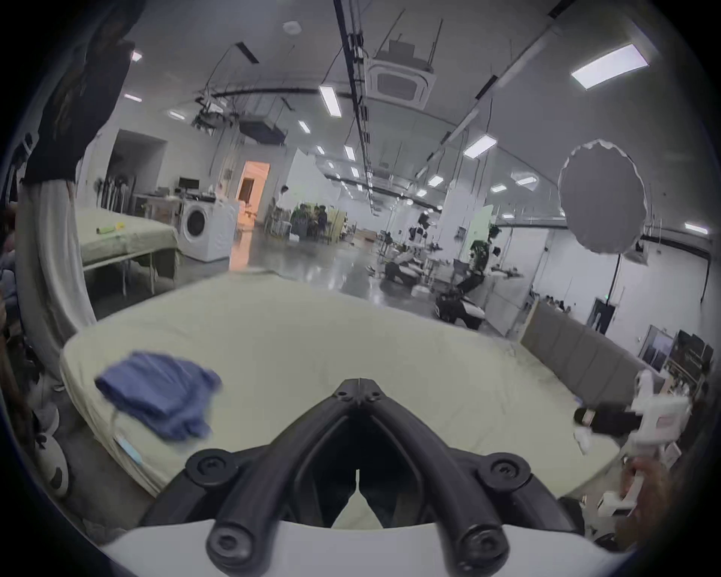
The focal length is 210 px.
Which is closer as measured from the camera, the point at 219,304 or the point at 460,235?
the point at 219,304

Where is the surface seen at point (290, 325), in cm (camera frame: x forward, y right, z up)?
(67.4, -22.9, -11.9)

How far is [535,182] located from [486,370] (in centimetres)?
897.7

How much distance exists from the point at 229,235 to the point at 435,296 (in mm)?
3796

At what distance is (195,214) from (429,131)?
7372 mm

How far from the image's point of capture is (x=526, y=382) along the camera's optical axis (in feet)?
2.320

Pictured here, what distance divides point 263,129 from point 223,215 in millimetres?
5084

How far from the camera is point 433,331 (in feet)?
3.376

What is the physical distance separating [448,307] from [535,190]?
7.894 m

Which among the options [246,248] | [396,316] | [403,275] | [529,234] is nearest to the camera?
[396,316]

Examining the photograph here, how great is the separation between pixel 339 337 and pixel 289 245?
15.312 ft

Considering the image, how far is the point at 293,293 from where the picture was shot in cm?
94.5

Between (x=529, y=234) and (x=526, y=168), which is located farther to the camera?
(x=526, y=168)

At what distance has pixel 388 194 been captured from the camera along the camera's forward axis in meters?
7.542

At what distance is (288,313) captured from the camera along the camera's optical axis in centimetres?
74.9

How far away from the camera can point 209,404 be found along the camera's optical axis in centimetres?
28.8

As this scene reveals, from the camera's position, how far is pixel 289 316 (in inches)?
28.83

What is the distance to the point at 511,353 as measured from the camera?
100.9 cm

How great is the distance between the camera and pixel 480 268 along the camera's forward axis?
2.642 metres

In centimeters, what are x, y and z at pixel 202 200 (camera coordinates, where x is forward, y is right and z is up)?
(200.2, -193.9, 109.0)

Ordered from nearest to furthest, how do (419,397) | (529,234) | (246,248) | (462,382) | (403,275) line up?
(419,397) < (462,382) < (529,234) < (246,248) < (403,275)

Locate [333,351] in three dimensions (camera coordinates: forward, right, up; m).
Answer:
(0.610, -0.079, -0.184)
